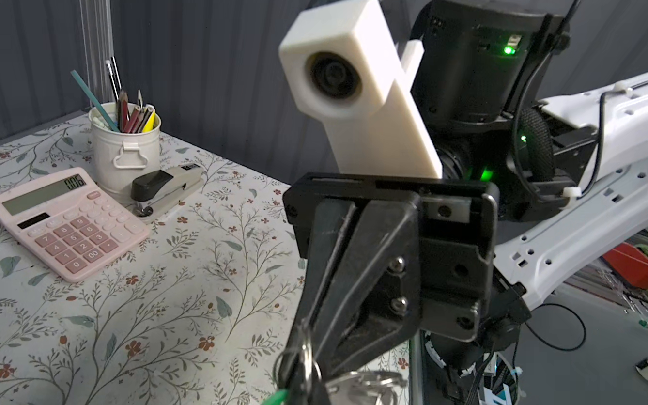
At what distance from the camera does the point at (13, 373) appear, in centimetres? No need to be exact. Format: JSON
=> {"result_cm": 28}
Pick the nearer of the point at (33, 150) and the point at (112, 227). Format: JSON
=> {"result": "point at (112, 227)"}
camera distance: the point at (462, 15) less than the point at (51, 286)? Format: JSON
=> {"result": true}
